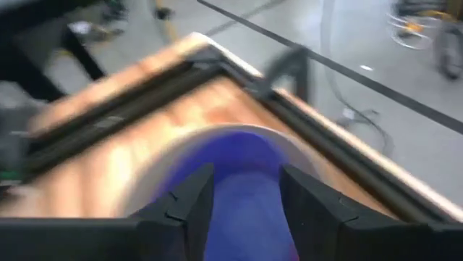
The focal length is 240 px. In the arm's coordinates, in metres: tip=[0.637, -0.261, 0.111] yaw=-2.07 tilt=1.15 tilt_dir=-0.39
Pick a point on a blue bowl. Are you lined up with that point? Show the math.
Blue bowl: pixel (242, 156)
Going straight down, the gripper lands at: (271, 234)
Gap right in the image ~ -0.015 m
Gap up in the image ~ 0.056 m
Image right, in the arm's axes = (cos(yaw), sin(yaw)) = (cos(-2.07), sin(-2.07)) = (-0.479, -0.878)
Image up, in the arm's axes = (-sin(yaw), cos(yaw)) = (0.878, -0.479)
Move = gap right * image right + gap up * image up = -0.015 * (-0.479, -0.878) + 0.056 * (0.878, -0.479) = (0.056, -0.014) m
New position = tip + move = (0.637, -0.261) + (0.056, -0.014) = (0.693, -0.275) m
Distance to move = sqrt(0.056**2 + (-0.014)**2) = 0.058 m
Lined up (within 0.02 m)? 0.058 >= 0.02, so no
